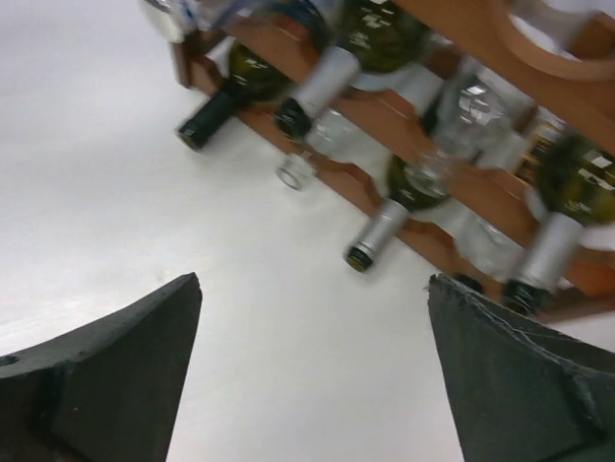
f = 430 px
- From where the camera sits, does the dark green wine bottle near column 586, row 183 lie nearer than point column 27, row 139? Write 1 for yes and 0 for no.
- 1
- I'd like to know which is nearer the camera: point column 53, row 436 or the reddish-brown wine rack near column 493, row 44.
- Point column 53, row 436.
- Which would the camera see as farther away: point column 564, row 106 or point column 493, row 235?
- Point column 493, row 235.
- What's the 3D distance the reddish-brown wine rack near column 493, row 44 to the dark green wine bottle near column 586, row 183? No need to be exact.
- 131 mm.
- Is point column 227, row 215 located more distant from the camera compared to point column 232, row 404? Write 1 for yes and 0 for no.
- 1
